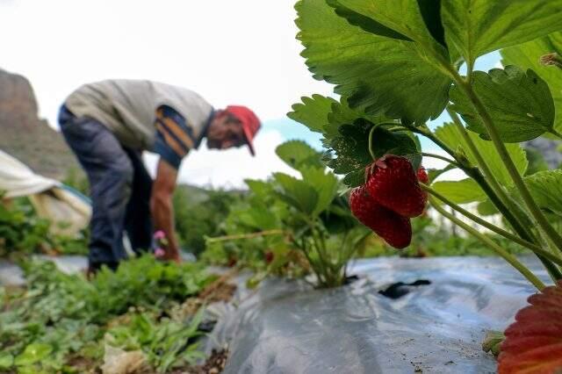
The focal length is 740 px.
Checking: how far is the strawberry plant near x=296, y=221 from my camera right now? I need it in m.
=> About 1.25 m.
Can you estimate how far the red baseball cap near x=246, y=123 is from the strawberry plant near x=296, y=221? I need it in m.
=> About 1.51 m.
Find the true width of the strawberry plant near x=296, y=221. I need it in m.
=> About 0.23 m.
